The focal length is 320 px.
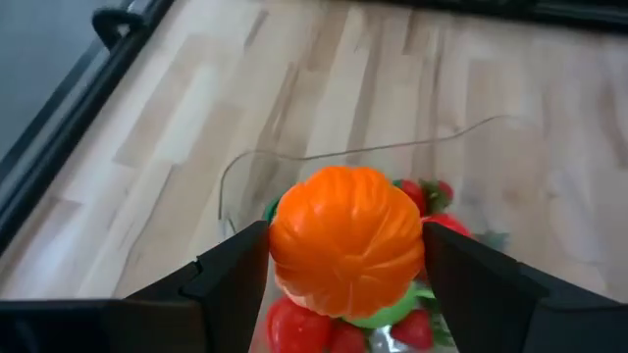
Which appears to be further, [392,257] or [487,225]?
[487,225]

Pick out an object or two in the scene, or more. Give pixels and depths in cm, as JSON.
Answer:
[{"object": "orange toy pumpkin", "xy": [345, 252], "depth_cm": 9.9}]

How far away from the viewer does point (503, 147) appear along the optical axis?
361 mm

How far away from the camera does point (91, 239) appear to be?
0.327 m

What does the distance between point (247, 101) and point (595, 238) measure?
0.407 m

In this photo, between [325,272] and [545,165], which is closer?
[325,272]

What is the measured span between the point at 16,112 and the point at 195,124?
174.3 centimetres

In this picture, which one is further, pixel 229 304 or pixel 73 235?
pixel 73 235

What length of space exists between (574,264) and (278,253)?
0.333 metres

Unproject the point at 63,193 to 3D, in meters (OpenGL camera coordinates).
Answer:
(-0.283, -0.016, -0.350)

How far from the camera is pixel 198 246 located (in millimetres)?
321

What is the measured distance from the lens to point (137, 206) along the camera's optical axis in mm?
342

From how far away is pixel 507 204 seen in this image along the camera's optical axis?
13.04 inches

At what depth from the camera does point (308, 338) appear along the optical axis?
0.243 meters

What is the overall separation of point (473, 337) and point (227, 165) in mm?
322

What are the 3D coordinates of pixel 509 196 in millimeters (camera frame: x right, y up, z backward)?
(205, -18, -335)

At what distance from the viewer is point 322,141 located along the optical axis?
372 mm

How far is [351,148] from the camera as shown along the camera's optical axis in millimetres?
367
